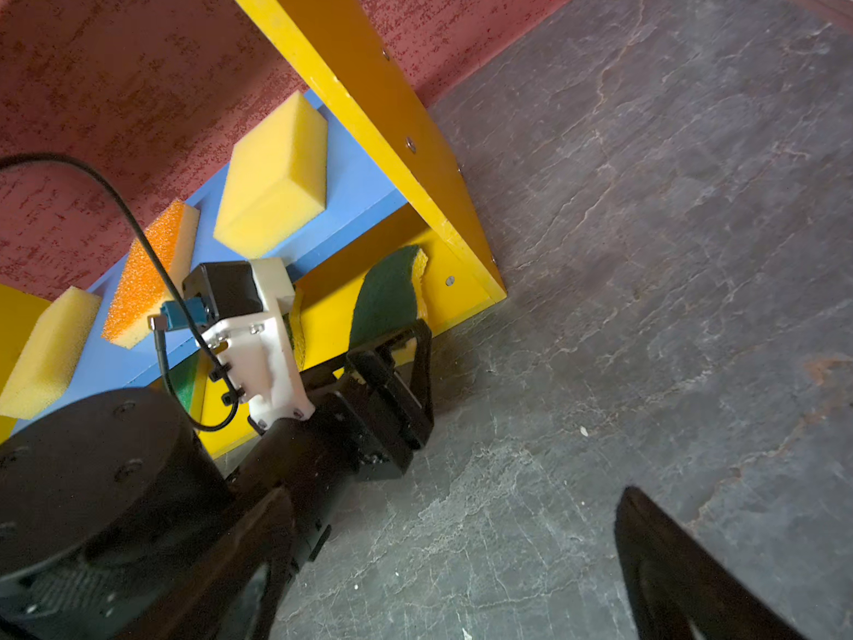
sideways + vertical offset from gripper axis to the blue board at column 365, row 197
(Unit: centimeters) left: 5.1 cm; up: 4.4 cm
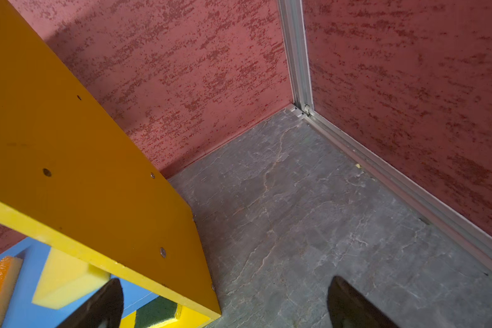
sideways + vertical offset from gripper axis to the blue board at column 31, row 321
(Unit: centimeters) left: 21.4 cm; down: 15.6 cm
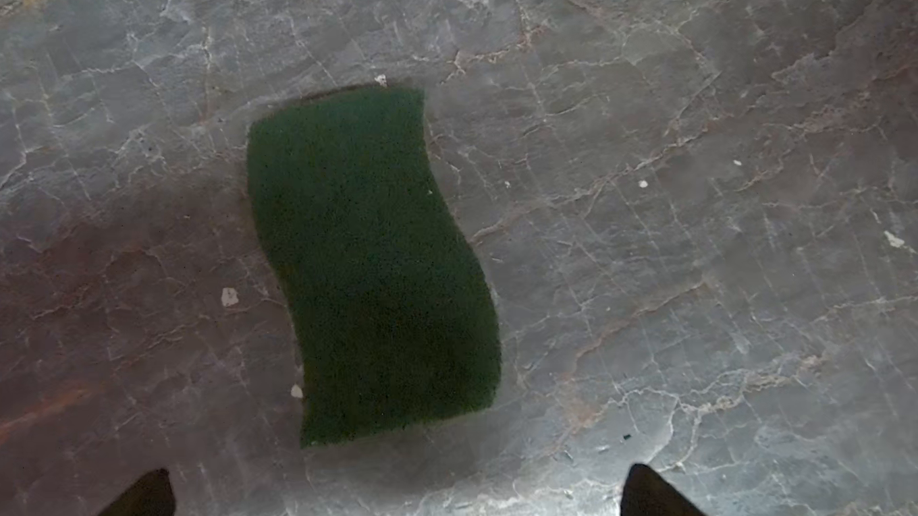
sideways + vertical offset from gripper axis to the dark green wavy-edged scouring sponge at column 368, row 249
(Unit: centimeters) left: 1.0 cm; up: 1.3 cm
